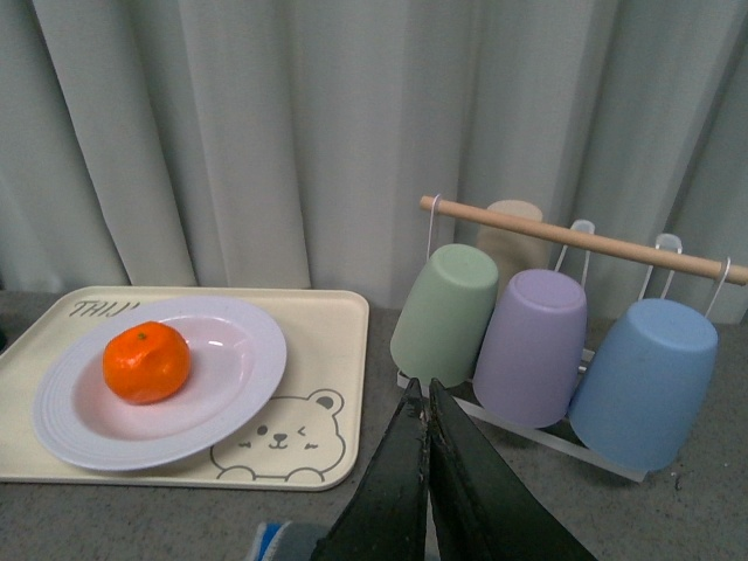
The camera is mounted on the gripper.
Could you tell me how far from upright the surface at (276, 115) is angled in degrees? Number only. 3
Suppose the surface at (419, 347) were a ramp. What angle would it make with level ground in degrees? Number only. 88
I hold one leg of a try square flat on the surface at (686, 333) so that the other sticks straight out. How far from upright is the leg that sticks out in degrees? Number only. 4
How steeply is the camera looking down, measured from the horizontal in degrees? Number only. 31
